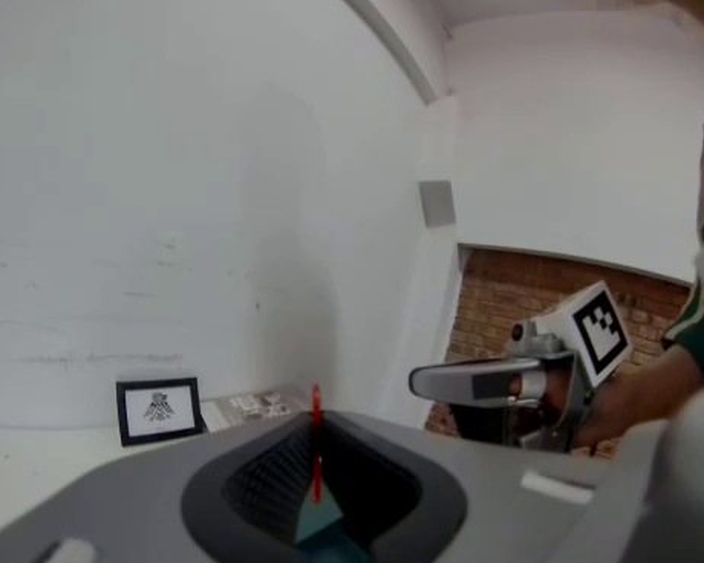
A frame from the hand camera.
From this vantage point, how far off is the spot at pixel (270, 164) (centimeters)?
44.1cm
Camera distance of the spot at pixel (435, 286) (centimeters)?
104.4cm
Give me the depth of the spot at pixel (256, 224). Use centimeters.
43.6cm
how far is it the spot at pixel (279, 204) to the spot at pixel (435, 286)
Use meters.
0.801m
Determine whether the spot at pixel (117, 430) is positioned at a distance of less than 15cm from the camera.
no
